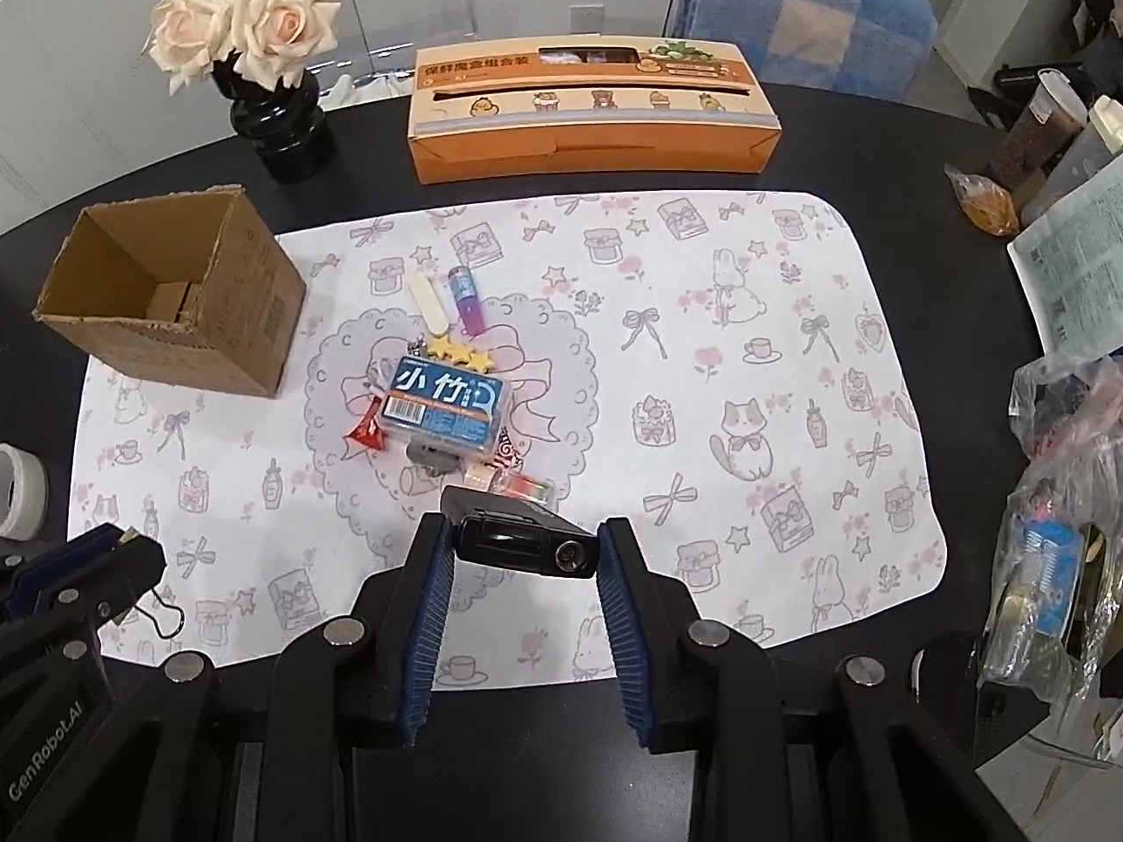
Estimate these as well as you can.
When it comes to actual width, the wider of the blue pack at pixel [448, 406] and the cardboard box at pixel [554, 104] is the cardboard box.
Considering only the image's vertical axis, the way the purple tube lies from the cardboard box at pixel [554, 104] is down.
Along the image's vertical axis, the cardboard box at pixel [554, 104] is displaced from the blue pack in this direction: up.
